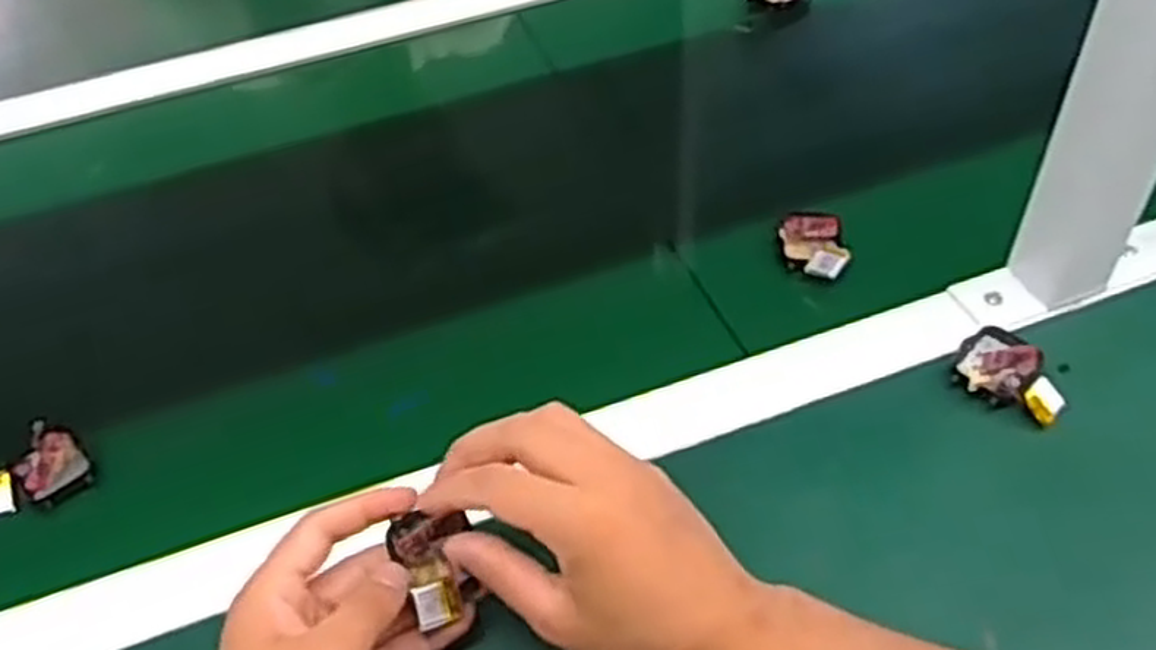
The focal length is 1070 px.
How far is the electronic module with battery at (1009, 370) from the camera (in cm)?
56.4
